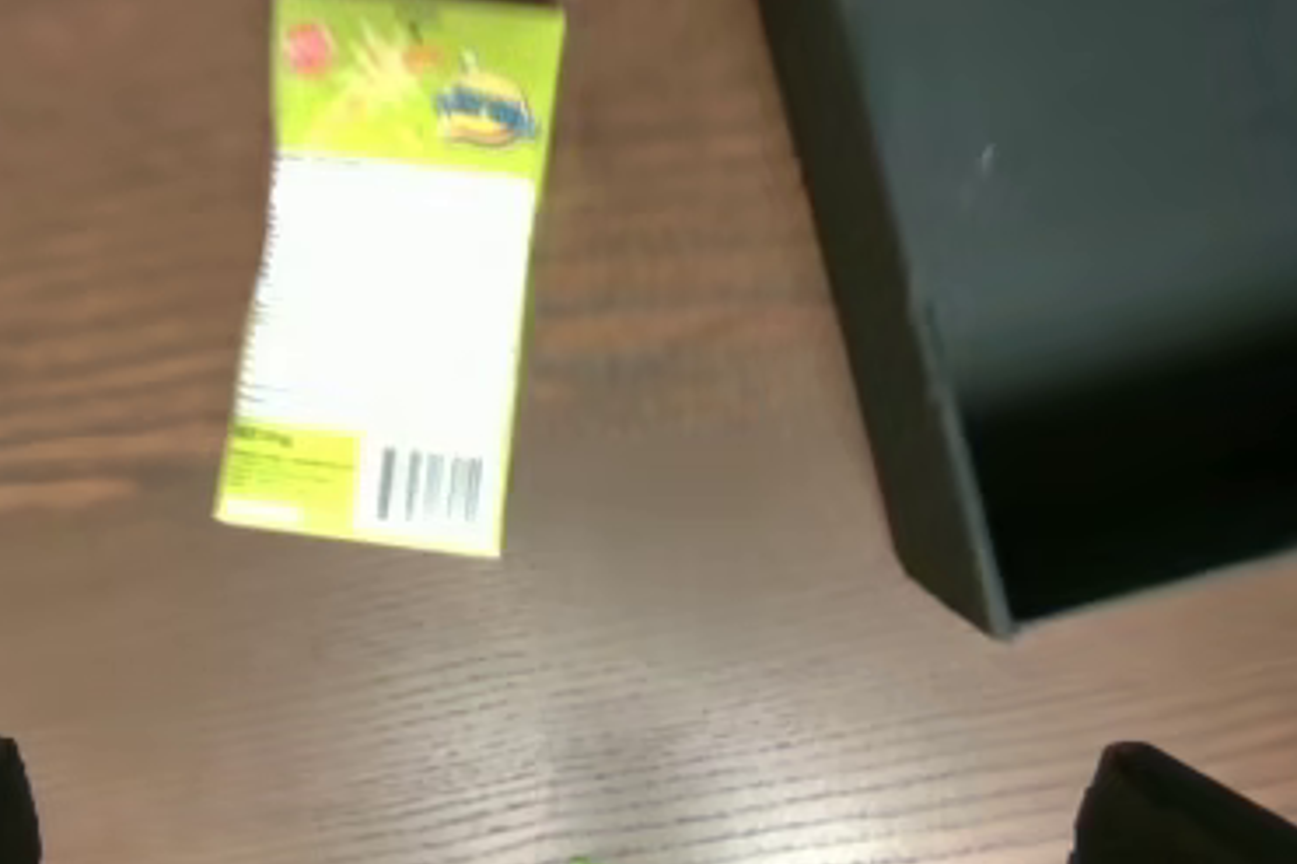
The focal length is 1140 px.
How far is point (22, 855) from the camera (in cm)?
9.6
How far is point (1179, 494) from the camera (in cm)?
33.1
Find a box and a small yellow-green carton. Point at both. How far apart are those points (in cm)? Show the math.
Box: at (1214, 15), depth ≈ 32.9 cm
Small yellow-green carton: at (414, 75), depth ≈ 30.5 cm
Offset in the image plane ≈ 23.2 cm
Depth offset = 32.9 - 30.5 = 2.4 cm
Total distance = √(offset in the image plane² + depth offset²) = √(23.2² + 2.4²) = 23.3 cm
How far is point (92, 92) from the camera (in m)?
0.336
